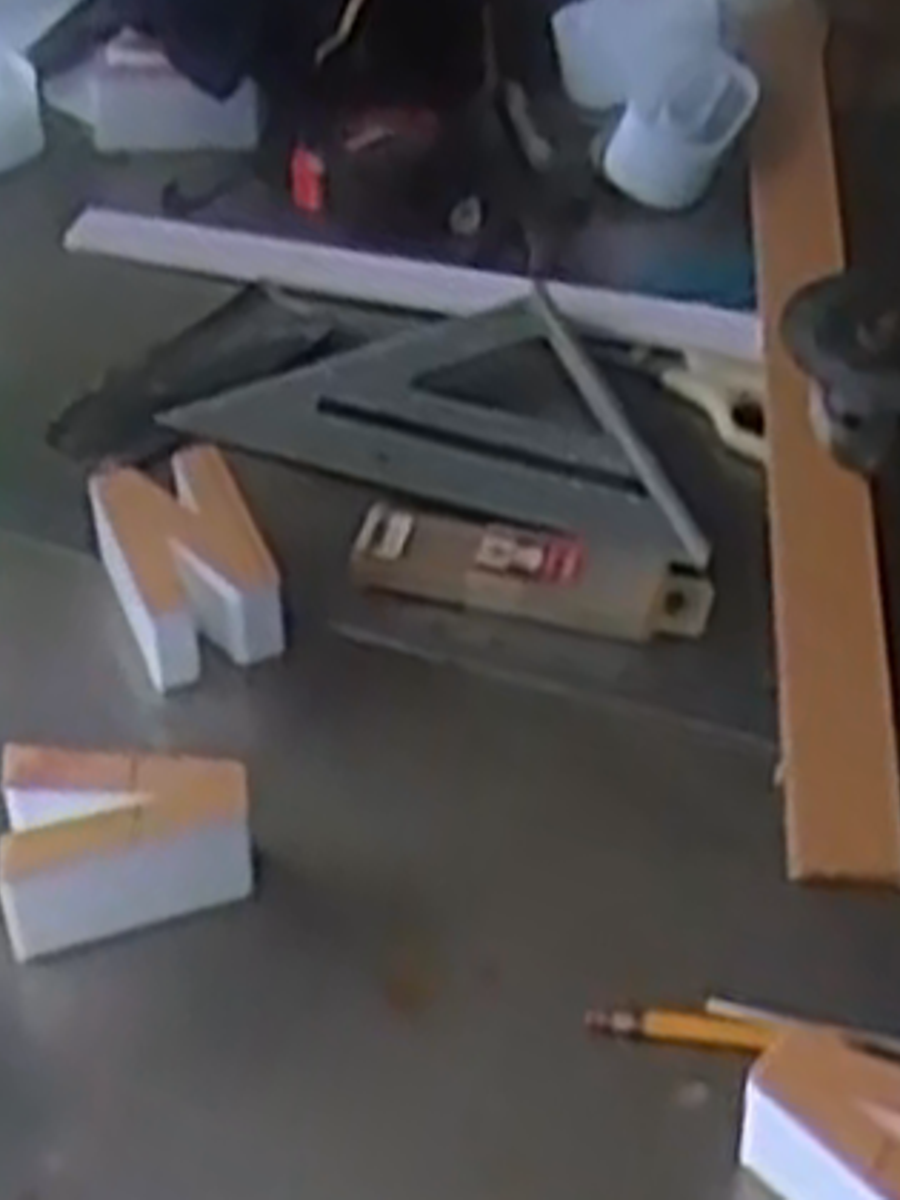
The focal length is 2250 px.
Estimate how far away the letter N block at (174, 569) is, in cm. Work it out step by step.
Endpoints: (118, 465), (191, 685)
Real size: about 8.8 cm
Size in pixels = sqrt((191 - 118)^2 + (685 - 465)^2) = 232 px
Distance from the camera = focal length * real size / size in pixels = 2250 * 8.8 / 232 = 85.3 cm
